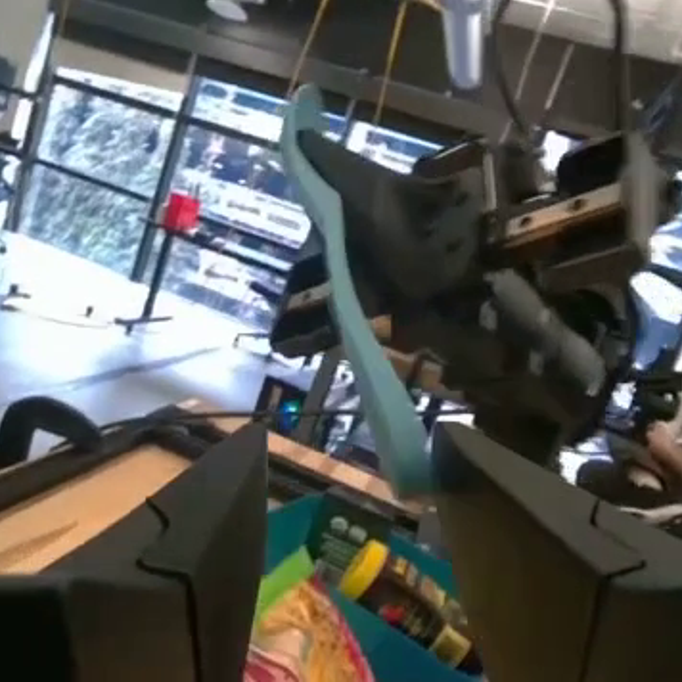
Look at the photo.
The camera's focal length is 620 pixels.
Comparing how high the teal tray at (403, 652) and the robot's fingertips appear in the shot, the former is lower.
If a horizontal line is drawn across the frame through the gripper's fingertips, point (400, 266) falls above it.
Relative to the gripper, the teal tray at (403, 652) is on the right.
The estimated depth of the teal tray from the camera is 363 mm.
